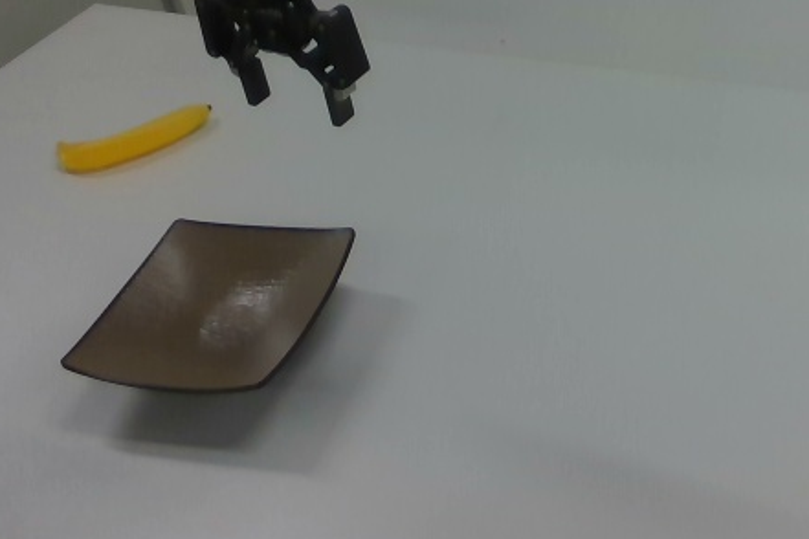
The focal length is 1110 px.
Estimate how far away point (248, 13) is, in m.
0.879
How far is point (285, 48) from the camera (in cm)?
87.0
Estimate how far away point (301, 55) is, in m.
0.866
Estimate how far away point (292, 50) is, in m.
0.867
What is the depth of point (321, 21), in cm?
83.8
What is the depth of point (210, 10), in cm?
90.0
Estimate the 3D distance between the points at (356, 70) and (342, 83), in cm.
1.6
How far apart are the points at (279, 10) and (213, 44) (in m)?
0.099
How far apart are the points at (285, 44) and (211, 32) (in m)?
0.086
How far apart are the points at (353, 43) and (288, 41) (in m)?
0.050
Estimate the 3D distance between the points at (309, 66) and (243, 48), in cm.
6.6
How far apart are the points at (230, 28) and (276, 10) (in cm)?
9.2
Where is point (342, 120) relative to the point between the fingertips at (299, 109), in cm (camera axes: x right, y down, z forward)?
4.1, 0.9, -3.2
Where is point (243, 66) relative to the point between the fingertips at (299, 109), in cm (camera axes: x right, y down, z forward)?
-4.6, -3.5, -0.4
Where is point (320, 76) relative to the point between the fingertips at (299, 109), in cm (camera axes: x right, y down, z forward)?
2.9, -2.6, -5.8
